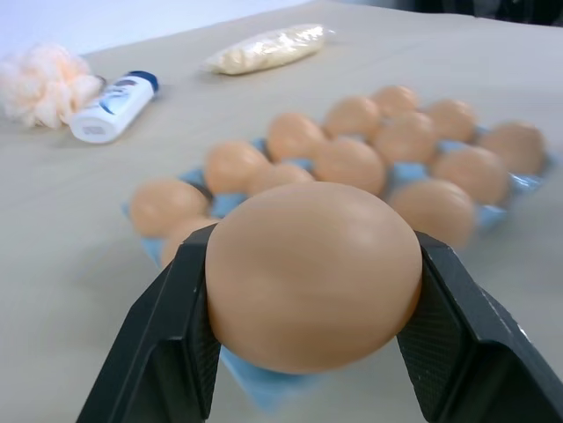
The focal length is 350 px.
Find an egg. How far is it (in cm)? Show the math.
Position in the image: (313, 264)
Edges: (207, 286), (420, 268)
Apparent span = √((420 − 207)² + (286 − 268)²) = 214 px
Physical span ≈ 4.4 cm
Distance from the camera = focal length × physical span / apparent span = 350 × 4.4 / 214 = 7.2 cm
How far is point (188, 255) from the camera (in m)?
0.075
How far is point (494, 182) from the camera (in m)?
0.180
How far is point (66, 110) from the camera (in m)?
0.369
